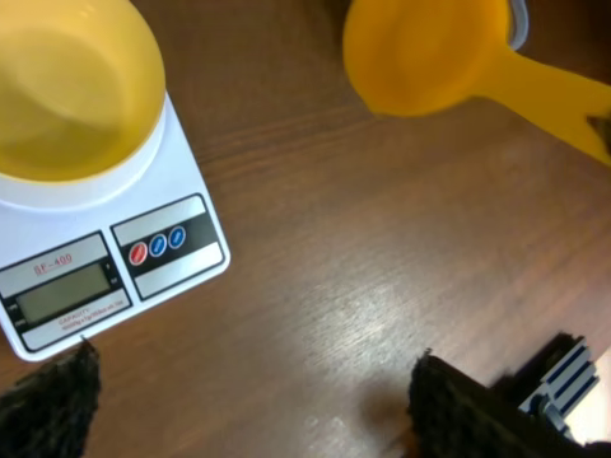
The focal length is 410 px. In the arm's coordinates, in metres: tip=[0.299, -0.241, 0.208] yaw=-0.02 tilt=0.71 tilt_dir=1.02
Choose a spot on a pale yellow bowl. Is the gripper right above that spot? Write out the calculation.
Pale yellow bowl: at (33, 74)
Spot straight below the gripper: (137, 316)
Offset right in the image ≈ -0.073 m
Offset up in the image ≈ 0.144 m
Image right, in the arm's axes = (cos(yaw), sin(yaw)) = (cos(-0.02), sin(-0.02)) = (1.000, -0.020)
Image up, in the arm's axes = (-sin(yaw), cos(yaw)) = (0.020, 1.000)
Move = offset right · image right + offset up · image up = -0.073 · (1.000, -0.020) + 0.144 · (0.020, 1.000) = (-0.070, 0.145) m
New position = tip + move = (0.299, -0.241) + (-0.070, 0.145) = (0.229, -0.096) m
Length of the move = √((-0.070)² + 0.145²) = 0.161 m
Lined up (within 0.02 m)? 0.161 ≥ 0.02, so no
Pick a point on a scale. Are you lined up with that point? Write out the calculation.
Scale: at (87, 248)
Spot straight below the gripper: (137, 316)
Offset right in the image ≈ -0.036 m
Offset up in the image ≈ 0.044 m
Image right, in the arm's axes = (cos(yaw), sin(yaw)) = (cos(-0.02), sin(-0.02)) = (1.000, -0.020)
Image up, in the arm's axes = (-sin(yaw), cos(yaw)) = (0.020, 1.000)
Move = offset right · image right + offset up · image up = -0.036 · (1.000, -0.020) + 0.044 · (0.020, 1.000) = (-0.035, 0.045) m
New position = tip + move = (0.299, -0.241) + (-0.035, 0.045) = (0.264, -0.196) m
Length of the move = √((-0.035)² + 0.045²) = 0.057 m
Lined up (within 0.02 m)? 0.057 ≥ 0.02, so no
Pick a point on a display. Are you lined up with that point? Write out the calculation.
Display: at (84, 284)
Spot straight below the gripper: (137, 316)
Offset right in the image ≈ -0.035 m
Offset up in the image ≈ 0.021 m
Image right, in the arm's axes = (cos(yaw), sin(yaw)) = (cos(-0.02), sin(-0.02)) = (1.000, -0.020)
Image up, in the arm's axes = (-sin(yaw), cos(yaw)) = (0.020, 1.000)
Move = offset right · image right + offset up · image up = -0.035 · (1.000, -0.020) + 0.021 · (0.020, 1.000) = (-0.035, 0.022) m
New position = tip + move = (0.299, -0.241) + (-0.035, 0.022) = (0.264, -0.219) m
Length of the move = √((-0.035)² + 0.022²) = 0.041 m
Lined up (within 0.02 m)? 0.041 ≥ 0.02, so no
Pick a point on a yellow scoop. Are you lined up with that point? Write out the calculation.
Yellow scoop: at (429, 56)
Spot straight below the gripper: (137, 316)
Offset right in the image ≈ 0.087 m
Offset up in the image ≈ 0.115 m
Image right, in the arm's axes = (cos(yaw), sin(yaw)) = (cos(-0.02), sin(-0.02)) = (1.000, -0.020)
Image up, in the arm's axes = (-sin(yaw), cos(yaw)) = (0.020, 1.000)
Move = offset right · image right + offset up · image up = 0.087 · (1.000, -0.020) + 0.115 · (0.020, 1.000) = (0.089, 0.113) m
New position = tip + move = (0.299, -0.241) + (0.089, 0.113) = (0.388, -0.128) m
Length of the move = √(0.089² + 0.113²) = 0.144 m
Lined up (within 0.02 m)? 0.144 ≥ 0.02, so no
